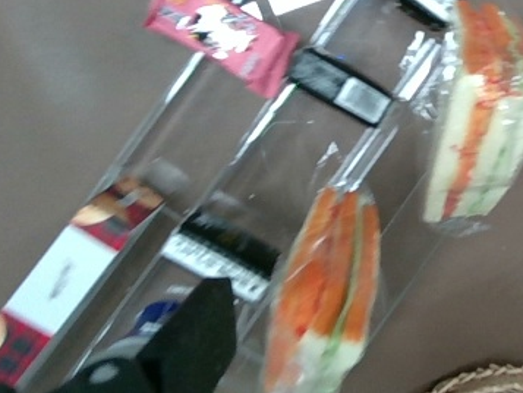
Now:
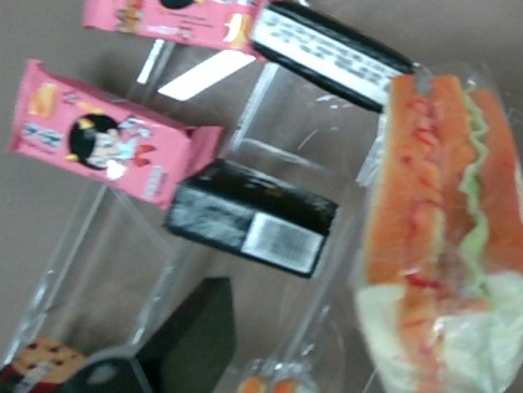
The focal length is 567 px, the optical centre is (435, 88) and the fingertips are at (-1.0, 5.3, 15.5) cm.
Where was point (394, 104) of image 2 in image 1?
[461, 12]
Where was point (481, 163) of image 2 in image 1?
[517, 41]
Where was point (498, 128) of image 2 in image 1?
out of view
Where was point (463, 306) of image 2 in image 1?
[511, 94]
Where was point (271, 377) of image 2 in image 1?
[341, 188]
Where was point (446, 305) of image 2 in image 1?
[502, 93]
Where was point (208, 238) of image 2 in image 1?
[314, 89]
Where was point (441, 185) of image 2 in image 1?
[495, 48]
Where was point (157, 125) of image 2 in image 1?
[260, 23]
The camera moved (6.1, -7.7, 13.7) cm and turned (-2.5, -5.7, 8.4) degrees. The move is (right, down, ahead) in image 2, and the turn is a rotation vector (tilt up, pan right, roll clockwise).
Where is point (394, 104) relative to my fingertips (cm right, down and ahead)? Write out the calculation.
Match in image 1: (461, 12)
Lens distortion: small
Corrected for the turn = (461, 12) rotated by (2.5, 5.7, -8.4) degrees = (505, -21)
Shift in y = -21 - 104 = -125 px
Pixels from centre = -21 - 88 = -109 px
Depth = (focal length * move down - pixels from centre * move ahead) / shift = (567 * (-7.7) - (-109) * 13.7) / (-125) = (-4365.9 - (-1493.3)) / (-125) = -2872.6 / (-125) = 23.0 cm
Right of the camera = (x - centre x) * depth / focal length = (394 - 435) * 23.0 / 567 = -1.7 cm
Down from the camera = (y - centre y) * depth / focal length = (104 - 88) * 23.0 / 567 = 0.6 cm
Offset = (right, down, depth) - fingertips = (-1.7, 0.6, 23.0) - (-1.0, 5.3, 15.5) = (-0.7, -4.7, 7.5) cm
Between the fingers? no
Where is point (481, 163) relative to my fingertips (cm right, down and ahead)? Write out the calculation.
Match in image 1: (517, 41)
Lens distortion: small
Corrected for the turn = (517, 41) rotated by (2.5, 5.7, -8.4) degrees = (566, -1)
Shift in y = -1 - 163 = -164 px
Pixels from centre = -1 - 88 = -89 px
Depth = (focal length * move down - pixels from centre * move ahead) / shift = (567 * (-7.7) - (-89) * 13.7) / (-164) = (-4365.9 - (-1219.3)) / (-164) = -3146.6 / (-164) = 19.2 cm
Right of the camera = (x - centre x) * depth / focal length = (481 - 435) * 19.2 / 567 = 1.6 cm
Down from the camera = (y - centre y) * depth / focal length = (163 - 88) * 19.2 / 567 = 2.5 cm
Offset = (right, down, depth) - fingertips = (1.6, 2.5, 19.2) - (-1.0, 5.3, 15.5) = (2.6, -2.8, 3.7) cm
Between the fingers? no
